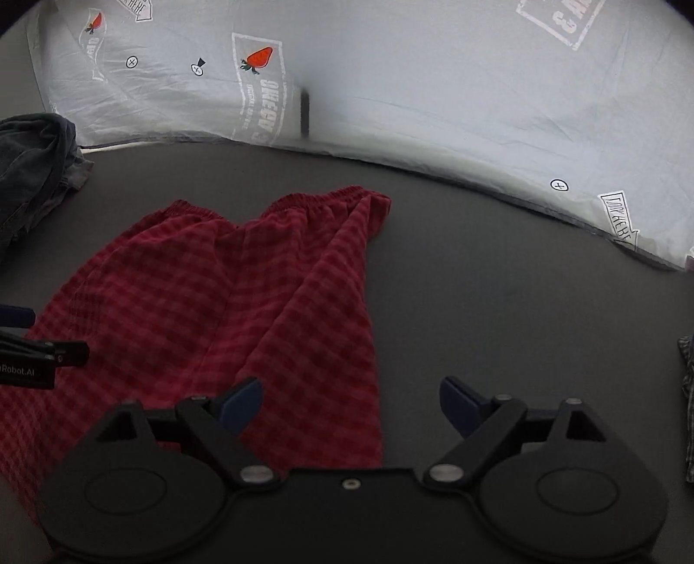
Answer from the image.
Question: Work out how far point (x=523, y=302) is from the camera's viewpoint. Measure in cm. Format: JSON
Answer: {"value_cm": 33.3}

Question: Which one's nearer, point (x=308, y=185) or point (x=99, y=289)? Format: JSON
Answer: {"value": "point (x=99, y=289)"}

Question: If you measured from the camera, would point (x=590, y=454) or point (x=560, y=231) be closer? Format: JSON
Answer: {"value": "point (x=590, y=454)"}

Question: Depth reading at point (x=479, y=220) (cm)? Format: JSON
Answer: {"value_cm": 42.5}

